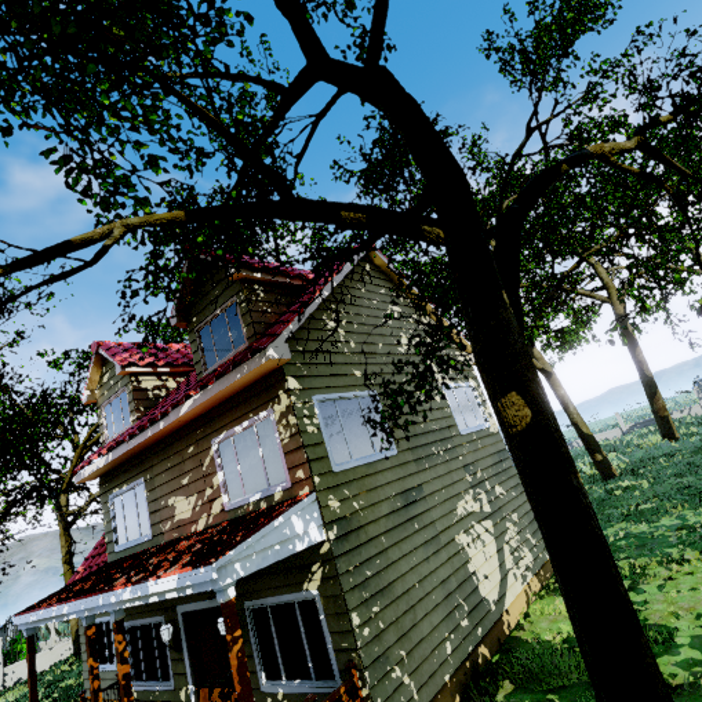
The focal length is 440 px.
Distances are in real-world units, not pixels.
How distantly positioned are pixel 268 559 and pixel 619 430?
44.1m

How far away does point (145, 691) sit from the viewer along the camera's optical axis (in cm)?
1050

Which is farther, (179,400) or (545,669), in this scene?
(179,400)

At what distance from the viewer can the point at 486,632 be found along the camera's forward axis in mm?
9051

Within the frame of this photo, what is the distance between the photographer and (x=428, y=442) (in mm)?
10363

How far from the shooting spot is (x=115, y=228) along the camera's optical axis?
5227mm

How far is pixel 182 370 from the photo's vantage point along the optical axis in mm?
12596

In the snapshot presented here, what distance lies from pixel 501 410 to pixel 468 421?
31.5 feet

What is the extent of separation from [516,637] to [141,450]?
9.24 meters

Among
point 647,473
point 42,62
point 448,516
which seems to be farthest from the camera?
point 647,473

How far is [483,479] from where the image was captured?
37.9ft

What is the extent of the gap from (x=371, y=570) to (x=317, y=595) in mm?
939

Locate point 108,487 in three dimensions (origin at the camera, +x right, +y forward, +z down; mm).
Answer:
(-6461, 12094, 3600)

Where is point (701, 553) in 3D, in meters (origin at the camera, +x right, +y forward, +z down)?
(7.93, 10.22, 4.57)

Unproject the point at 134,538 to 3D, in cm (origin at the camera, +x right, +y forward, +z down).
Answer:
(-530, 1120, 456)

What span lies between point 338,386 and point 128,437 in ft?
17.6

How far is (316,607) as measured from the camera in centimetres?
733

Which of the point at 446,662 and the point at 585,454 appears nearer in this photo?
the point at 446,662

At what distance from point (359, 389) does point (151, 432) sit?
15.3 feet

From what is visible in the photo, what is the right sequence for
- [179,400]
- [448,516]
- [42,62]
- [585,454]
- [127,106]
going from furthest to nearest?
[585,454], [448,516], [179,400], [127,106], [42,62]

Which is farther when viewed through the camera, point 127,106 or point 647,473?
point 647,473

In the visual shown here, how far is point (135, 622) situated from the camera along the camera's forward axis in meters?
10.9

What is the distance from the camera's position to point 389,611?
7.46 meters
